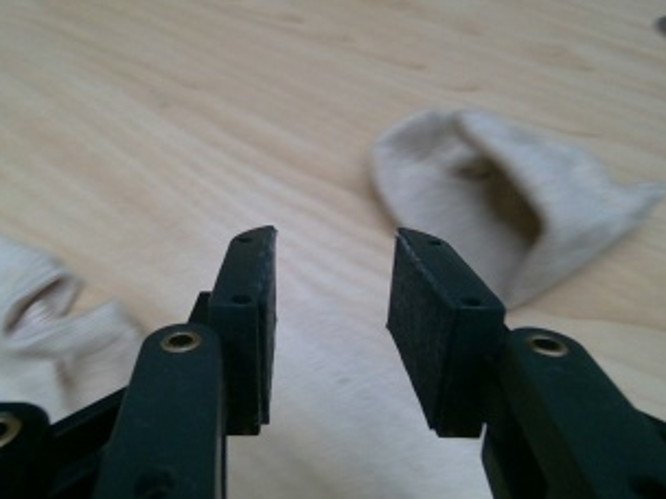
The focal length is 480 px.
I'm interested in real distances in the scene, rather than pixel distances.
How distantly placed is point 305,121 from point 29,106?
138mm

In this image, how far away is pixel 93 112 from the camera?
22.7 centimetres

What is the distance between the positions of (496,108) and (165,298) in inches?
7.66

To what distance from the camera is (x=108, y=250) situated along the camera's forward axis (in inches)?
6.99

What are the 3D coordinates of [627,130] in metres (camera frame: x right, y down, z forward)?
(0.150, -0.061, 0.256)

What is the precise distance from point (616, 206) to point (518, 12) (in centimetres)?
19.8

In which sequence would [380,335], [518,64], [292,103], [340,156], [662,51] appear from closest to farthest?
[380,335], [340,156], [292,103], [518,64], [662,51]

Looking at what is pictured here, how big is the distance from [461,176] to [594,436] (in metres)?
0.166

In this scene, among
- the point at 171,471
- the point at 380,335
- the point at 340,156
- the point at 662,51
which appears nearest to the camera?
the point at 171,471

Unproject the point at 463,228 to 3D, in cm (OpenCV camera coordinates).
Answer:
(5.1, -0.8, 19.5)

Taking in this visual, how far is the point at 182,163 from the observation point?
0.210m

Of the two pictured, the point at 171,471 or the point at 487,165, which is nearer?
the point at 171,471

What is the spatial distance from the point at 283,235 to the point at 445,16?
0.700ft

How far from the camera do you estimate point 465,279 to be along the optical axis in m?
0.083

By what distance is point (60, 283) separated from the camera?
165 millimetres

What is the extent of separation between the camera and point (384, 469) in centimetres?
14.1

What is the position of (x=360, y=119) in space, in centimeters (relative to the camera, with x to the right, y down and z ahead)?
(1.3, -6.5, 24.1)

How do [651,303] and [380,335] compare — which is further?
[651,303]

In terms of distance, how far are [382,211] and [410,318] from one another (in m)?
0.114

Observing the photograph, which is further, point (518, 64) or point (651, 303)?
point (518, 64)

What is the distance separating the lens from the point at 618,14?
1.104 ft

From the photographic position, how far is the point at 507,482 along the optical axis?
6.7 cm

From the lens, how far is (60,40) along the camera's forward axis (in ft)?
0.864
